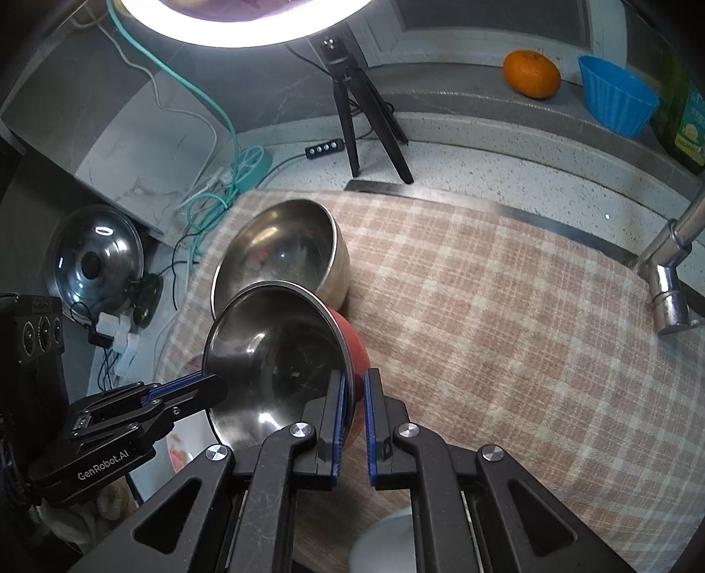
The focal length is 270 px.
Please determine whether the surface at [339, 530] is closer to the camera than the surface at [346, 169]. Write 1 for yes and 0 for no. 1
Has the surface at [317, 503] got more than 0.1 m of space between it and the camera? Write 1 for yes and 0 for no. 1
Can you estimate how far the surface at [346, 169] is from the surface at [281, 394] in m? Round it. 0.35 m.
